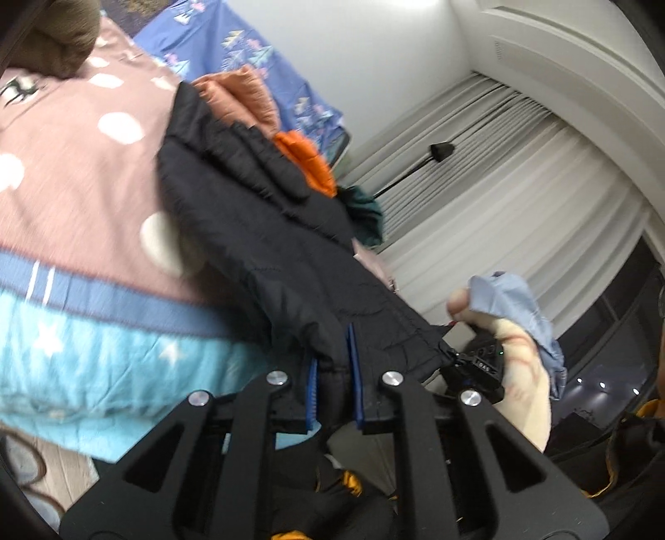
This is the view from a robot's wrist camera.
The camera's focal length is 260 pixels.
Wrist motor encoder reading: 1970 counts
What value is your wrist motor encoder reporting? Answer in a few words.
1970 counts
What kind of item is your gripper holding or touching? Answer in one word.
Jacket
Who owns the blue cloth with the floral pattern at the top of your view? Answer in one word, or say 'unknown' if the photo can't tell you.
Unknown
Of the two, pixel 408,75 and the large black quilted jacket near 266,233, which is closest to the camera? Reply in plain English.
Closer: the large black quilted jacket near 266,233
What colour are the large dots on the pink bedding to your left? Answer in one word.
White
